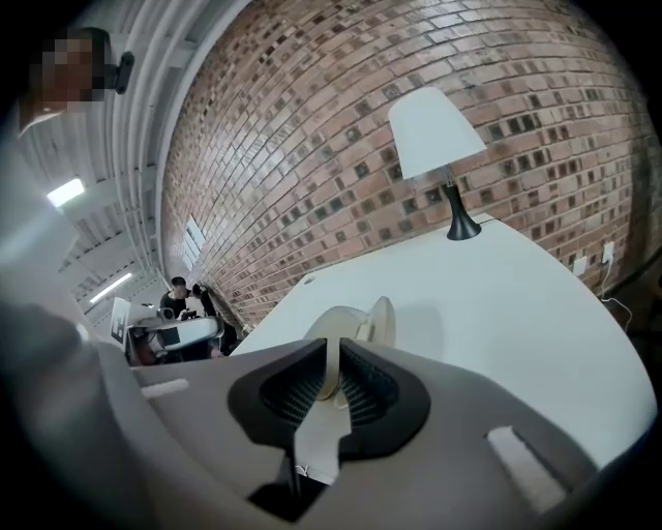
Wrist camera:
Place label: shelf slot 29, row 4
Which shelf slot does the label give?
The label gives shelf slot 29.

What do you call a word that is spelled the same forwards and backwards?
A word spelled the same forwards and backwards is called a palindrome.

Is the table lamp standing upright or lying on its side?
The table lamp is standing upright.

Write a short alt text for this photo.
A wide-angle view past a gripper's dark jaws shows a white table with a lamp beside a brick wall.

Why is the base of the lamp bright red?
The base of the lamp isn't red; it is black.

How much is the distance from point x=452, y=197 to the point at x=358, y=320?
374 mm

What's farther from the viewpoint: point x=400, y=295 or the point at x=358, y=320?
point x=400, y=295

